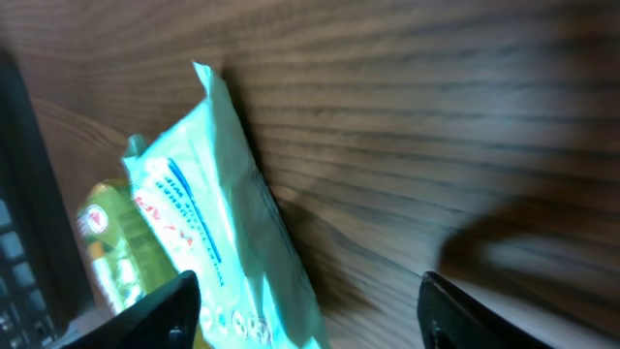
After rotating the image 180 degrees, would the teal packet seen at (201, 195) be shown lower than the green packet seen at (132, 267)? Return JSON.

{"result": "yes"}

Ranked by vertical place in the image, with rank 1 nearest the top edge, which of the green packet seen at (132, 267) or the teal packet seen at (201, 195) has the higher-numbered rank? Return JSON.

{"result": "the green packet"}

If the gripper moved left, as seen from its wrist camera, would that carry it toward the green packet seen at (132, 267)? Return JSON.

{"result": "yes"}

